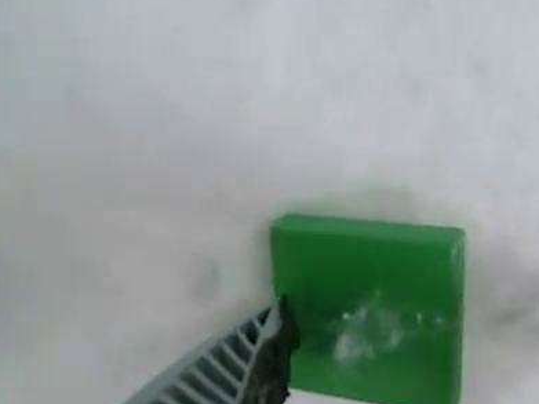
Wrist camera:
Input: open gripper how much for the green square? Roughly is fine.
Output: around 3cm
